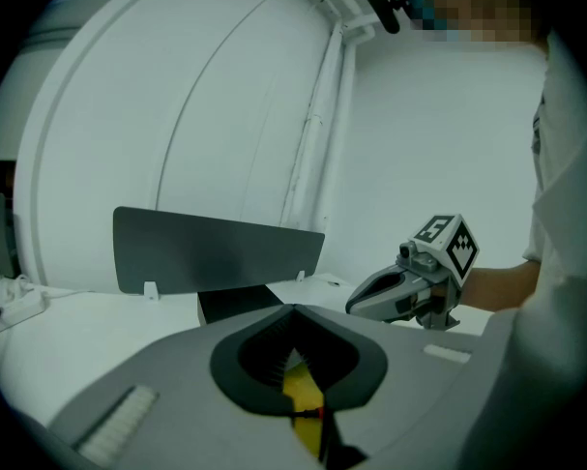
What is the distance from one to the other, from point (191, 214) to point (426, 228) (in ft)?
2.005

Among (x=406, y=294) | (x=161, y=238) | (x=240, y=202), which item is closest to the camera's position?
(x=406, y=294)

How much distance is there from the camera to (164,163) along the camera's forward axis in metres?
0.336

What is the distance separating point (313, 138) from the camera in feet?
1.913

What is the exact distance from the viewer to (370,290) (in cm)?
19.6

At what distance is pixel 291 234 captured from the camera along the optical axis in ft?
1.924

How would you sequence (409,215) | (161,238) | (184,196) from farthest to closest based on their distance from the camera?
(409,215) → (184,196) → (161,238)

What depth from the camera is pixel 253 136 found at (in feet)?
1.647

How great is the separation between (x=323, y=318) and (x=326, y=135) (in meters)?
0.954

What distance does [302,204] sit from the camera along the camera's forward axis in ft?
2.049

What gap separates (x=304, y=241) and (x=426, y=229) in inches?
19.71

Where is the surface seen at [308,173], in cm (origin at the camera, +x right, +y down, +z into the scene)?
(6.3, -26.7, 60.2)

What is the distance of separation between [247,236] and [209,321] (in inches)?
10.83

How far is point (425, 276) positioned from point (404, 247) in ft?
0.179

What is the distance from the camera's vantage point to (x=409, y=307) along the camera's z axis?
0.138m

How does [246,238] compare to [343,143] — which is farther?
[343,143]

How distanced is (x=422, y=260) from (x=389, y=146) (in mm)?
867

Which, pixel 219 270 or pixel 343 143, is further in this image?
pixel 343 143

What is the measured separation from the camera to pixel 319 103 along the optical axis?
1.858 ft

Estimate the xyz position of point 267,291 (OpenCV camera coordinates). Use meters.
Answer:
(-0.076, 0.166, 0.408)

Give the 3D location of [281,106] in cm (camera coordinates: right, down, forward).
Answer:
(-5.2, -58.0, 53.0)

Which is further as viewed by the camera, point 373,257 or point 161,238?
point 373,257

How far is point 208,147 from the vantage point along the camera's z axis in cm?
41.1
